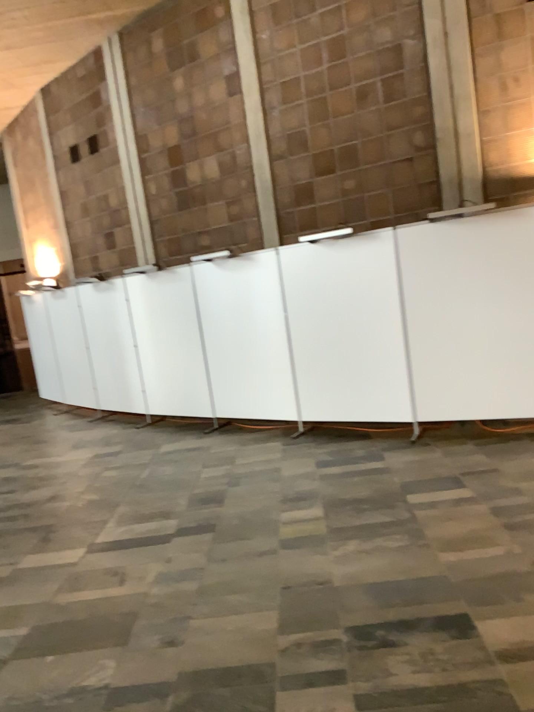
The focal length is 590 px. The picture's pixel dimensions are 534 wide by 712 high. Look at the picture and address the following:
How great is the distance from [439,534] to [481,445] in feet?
5.48

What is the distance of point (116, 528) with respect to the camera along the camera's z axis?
167 inches

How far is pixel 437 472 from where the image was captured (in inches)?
176

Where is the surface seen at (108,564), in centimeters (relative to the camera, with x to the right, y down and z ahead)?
(-99, 137, 371)

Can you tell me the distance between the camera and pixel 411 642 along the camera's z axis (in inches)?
102

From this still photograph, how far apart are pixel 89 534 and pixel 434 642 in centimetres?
261

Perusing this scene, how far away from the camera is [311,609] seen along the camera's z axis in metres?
2.91

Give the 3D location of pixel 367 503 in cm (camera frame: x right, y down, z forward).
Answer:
(70, 108, 408)

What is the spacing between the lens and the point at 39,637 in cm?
302

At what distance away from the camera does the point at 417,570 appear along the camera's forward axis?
3152 mm

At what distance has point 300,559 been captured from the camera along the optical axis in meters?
3.43

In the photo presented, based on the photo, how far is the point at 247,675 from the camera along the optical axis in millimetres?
2490

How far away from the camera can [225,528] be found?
398 cm

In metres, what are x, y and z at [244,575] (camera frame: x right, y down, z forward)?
(-0.12, 1.29, 3.32)
